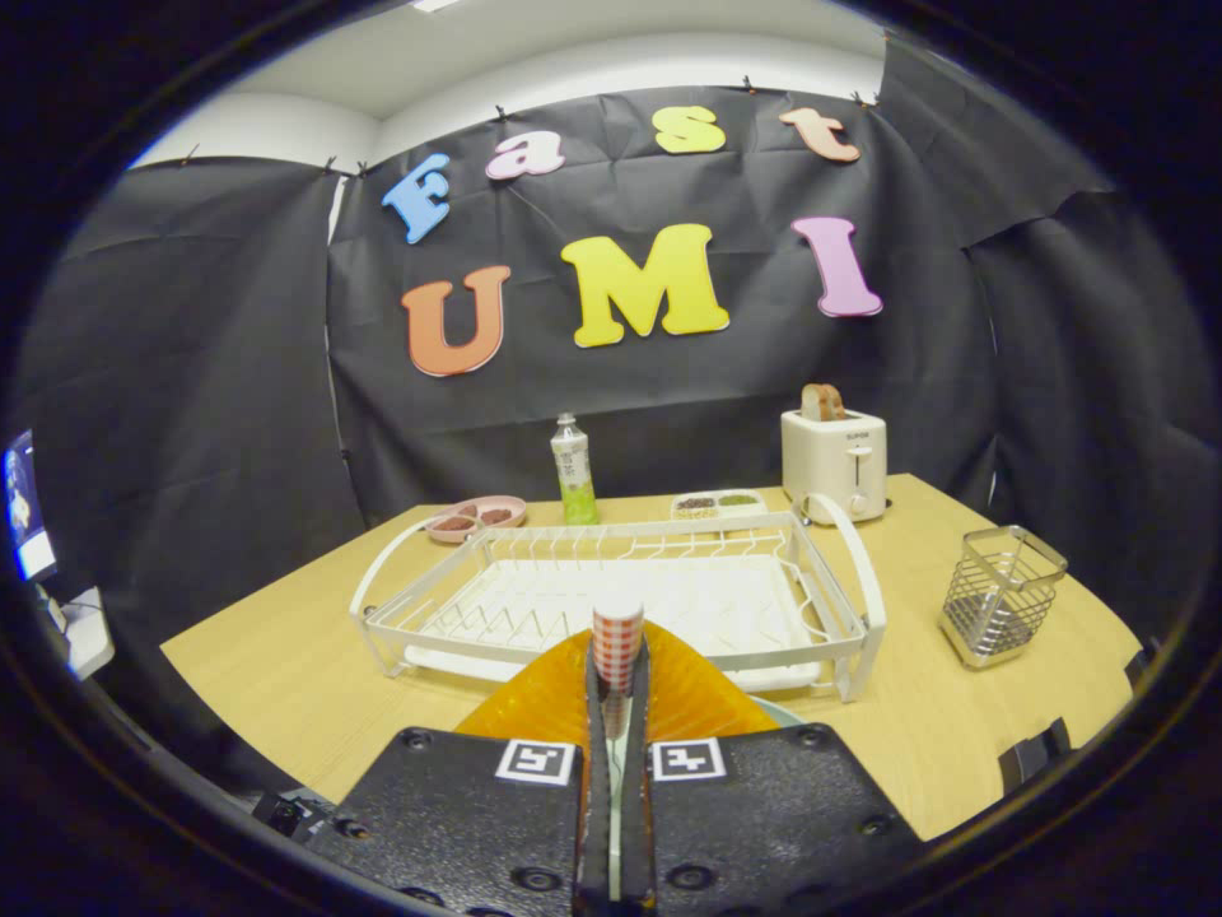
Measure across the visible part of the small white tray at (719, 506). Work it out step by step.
Actual size ≈ 16.3 cm
Edges: (672, 508), (763, 500)
Apparent size = sqrt((763 - 672)^2 + (508 - 500)^2) = 91 px
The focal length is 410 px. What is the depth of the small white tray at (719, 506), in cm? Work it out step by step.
Depth = focal length * actual size / apparent size = 410 * 16.3 / 91 = 73.4 cm
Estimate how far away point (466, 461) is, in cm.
94.9
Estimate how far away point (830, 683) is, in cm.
22.9
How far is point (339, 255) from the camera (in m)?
0.819
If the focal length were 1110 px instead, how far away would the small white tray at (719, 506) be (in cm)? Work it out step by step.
Depth = focal length * actual size / apparent size = 1110 * 16.3 / 91 = 198.8 cm
